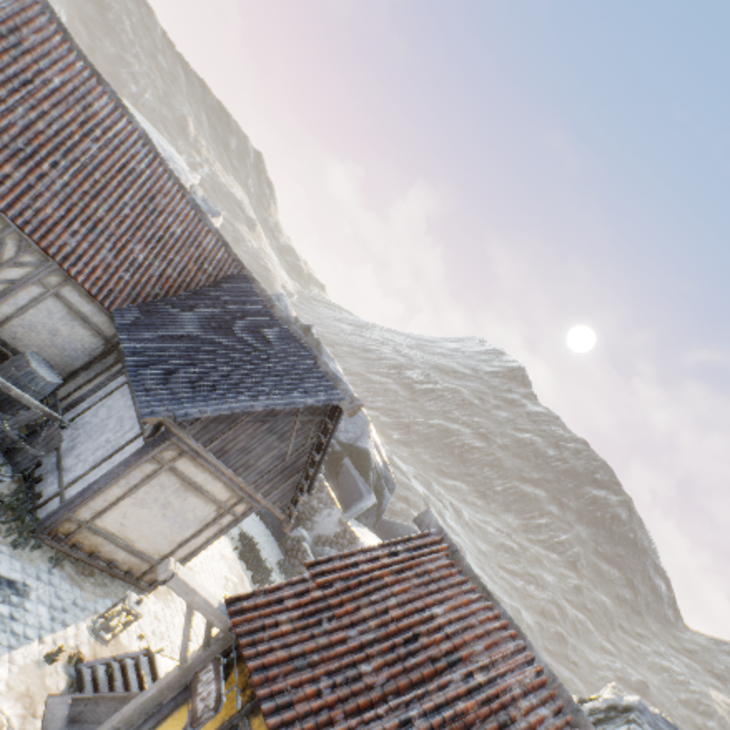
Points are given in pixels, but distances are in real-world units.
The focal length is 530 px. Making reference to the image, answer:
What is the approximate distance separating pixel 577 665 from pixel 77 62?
67.4m

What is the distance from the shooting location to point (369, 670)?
6945 mm

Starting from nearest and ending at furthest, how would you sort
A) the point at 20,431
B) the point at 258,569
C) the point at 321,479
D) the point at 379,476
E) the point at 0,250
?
the point at 0,250
the point at 20,431
the point at 258,569
the point at 321,479
the point at 379,476

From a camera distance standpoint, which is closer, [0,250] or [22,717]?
[22,717]

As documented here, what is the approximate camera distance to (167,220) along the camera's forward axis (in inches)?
572

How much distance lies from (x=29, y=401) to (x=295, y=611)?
7237mm

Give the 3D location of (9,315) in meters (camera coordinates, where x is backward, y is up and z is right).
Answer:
(-12.19, 1.01, -7.38)

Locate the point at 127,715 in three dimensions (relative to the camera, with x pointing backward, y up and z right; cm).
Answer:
(-725, -461, -305)

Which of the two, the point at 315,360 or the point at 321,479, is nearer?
the point at 315,360

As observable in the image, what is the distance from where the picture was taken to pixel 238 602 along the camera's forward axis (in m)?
7.43

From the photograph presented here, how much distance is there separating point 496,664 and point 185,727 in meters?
4.13

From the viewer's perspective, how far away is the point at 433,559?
28.8 ft

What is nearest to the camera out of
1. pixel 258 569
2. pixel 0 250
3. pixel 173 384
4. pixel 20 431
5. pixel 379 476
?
pixel 173 384

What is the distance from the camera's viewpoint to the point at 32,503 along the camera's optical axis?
10859 mm

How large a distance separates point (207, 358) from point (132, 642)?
222 inches

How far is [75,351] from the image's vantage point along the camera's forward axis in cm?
1315

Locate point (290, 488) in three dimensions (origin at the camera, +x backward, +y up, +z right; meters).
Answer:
(-12.64, -2.91, -1.66)

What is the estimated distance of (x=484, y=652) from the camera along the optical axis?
737 centimetres

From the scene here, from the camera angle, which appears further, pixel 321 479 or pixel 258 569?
pixel 321 479

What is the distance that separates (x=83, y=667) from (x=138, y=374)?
4958 mm

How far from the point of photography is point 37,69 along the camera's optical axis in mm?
11983

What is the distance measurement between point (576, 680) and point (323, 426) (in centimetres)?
5754

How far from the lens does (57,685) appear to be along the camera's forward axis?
832 cm
